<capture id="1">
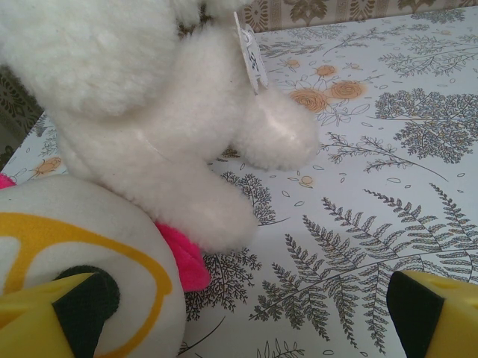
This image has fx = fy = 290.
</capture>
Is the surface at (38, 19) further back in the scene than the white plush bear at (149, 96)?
nope

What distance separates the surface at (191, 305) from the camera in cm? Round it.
16 cm

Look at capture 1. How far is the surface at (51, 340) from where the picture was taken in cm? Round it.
7 cm

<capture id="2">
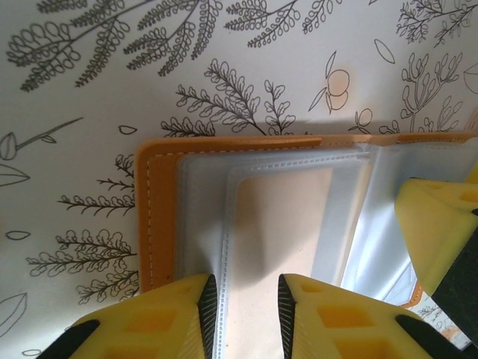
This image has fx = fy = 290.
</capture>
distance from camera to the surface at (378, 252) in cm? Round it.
14 cm

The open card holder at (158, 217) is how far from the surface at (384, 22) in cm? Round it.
10 cm

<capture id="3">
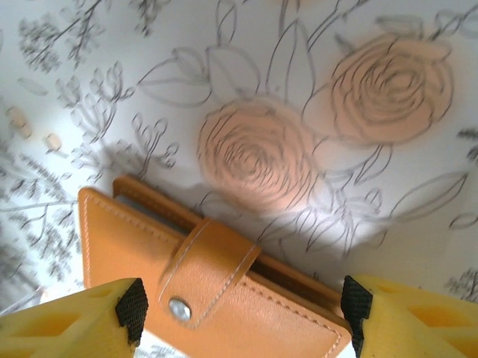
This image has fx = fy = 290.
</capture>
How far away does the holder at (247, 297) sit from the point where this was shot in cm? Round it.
10 cm

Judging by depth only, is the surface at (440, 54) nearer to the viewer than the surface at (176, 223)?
yep

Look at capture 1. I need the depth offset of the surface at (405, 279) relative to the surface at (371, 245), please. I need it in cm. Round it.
-9 cm

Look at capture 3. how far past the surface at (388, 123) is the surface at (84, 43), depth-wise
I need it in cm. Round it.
2 cm

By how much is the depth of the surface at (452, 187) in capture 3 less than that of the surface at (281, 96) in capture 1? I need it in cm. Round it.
12 cm

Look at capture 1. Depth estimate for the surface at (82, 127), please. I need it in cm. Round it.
12 cm

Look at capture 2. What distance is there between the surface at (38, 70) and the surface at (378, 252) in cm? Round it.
15 cm

